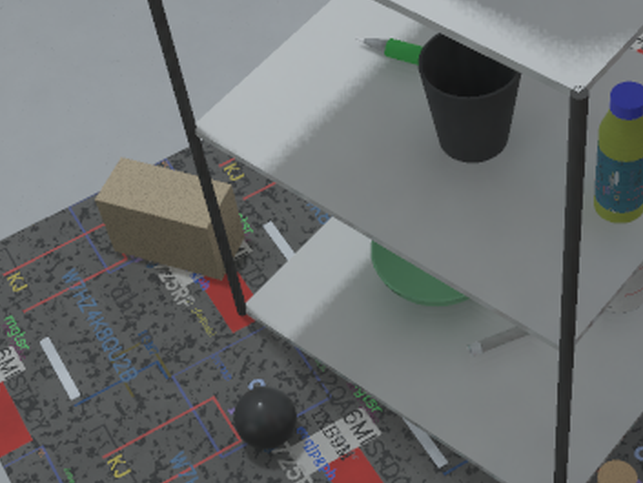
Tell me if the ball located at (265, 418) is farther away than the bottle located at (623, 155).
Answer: Yes
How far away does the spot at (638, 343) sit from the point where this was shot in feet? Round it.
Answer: The camera is 5 ft from the spot at (638, 343).
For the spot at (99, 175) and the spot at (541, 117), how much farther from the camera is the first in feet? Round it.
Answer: Something like 4 ft.
